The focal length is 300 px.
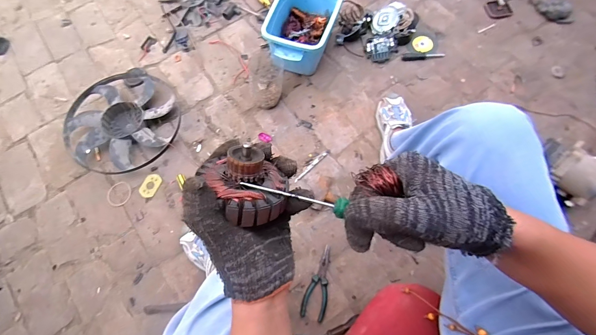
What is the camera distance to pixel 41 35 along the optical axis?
3.564 ft

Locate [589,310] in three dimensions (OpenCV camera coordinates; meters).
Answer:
(0.252, 0.124, 0.266)

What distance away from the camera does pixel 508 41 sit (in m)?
1.05

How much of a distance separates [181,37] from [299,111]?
525 mm

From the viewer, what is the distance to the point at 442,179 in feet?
0.78

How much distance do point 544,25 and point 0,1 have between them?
202.0 cm

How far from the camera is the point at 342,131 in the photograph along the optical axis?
0.94 m

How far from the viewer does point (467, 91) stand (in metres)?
0.97

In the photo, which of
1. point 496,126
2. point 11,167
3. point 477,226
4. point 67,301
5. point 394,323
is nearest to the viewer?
point 477,226

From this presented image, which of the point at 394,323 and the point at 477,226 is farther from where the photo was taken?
the point at 394,323

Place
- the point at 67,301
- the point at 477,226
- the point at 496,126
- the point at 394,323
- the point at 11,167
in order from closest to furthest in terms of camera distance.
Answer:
the point at 477,226 < the point at 496,126 < the point at 394,323 < the point at 67,301 < the point at 11,167

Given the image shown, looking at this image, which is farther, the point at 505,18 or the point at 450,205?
the point at 505,18

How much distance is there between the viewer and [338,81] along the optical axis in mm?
998

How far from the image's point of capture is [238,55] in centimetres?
104.1

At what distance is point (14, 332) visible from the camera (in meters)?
0.74

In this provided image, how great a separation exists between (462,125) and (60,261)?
1027mm

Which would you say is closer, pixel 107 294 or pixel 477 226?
pixel 477 226

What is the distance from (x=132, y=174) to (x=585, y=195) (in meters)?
1.25

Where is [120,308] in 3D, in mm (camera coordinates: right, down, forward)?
(-468, 372, 762)

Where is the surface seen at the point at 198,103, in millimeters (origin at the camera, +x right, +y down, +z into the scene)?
(-329, -211, 970)

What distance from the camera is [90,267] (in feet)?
2.63

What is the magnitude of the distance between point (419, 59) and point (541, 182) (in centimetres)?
71.9

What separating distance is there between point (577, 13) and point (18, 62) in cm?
199.2
